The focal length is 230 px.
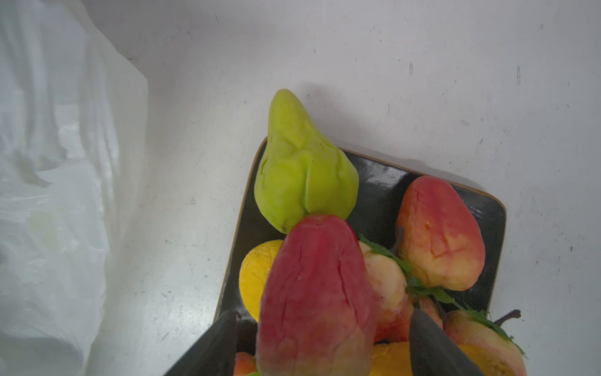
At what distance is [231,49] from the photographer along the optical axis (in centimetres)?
20.4

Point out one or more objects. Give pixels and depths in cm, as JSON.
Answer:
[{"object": "fruits", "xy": [439, 236], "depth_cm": 14.5}, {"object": "red fruit", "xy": [316, 300], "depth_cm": 8.7}, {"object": "dark plate", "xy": [378, 190], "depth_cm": 18.3}]

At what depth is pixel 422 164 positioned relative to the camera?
198 millimetres

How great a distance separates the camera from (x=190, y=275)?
188 millimetres

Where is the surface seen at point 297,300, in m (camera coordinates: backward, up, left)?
(-0.088, -0.040, 0.001)

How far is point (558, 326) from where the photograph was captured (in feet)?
0.618

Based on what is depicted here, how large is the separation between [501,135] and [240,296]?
0.254 metres

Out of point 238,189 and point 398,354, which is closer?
point 398,354

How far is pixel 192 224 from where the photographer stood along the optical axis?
0.629ft

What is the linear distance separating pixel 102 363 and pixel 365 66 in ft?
1.042

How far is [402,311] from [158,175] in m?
0.204

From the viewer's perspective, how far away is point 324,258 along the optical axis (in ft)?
0.314

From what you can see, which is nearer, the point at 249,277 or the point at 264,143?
the point at 249,277

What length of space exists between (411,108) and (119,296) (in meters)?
0.287

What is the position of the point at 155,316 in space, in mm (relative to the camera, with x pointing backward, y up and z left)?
(-186, -98, 118)

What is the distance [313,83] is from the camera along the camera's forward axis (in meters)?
0.203

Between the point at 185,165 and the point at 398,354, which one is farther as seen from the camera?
the point at 185,165

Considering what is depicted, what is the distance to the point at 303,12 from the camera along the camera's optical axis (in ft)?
0.683
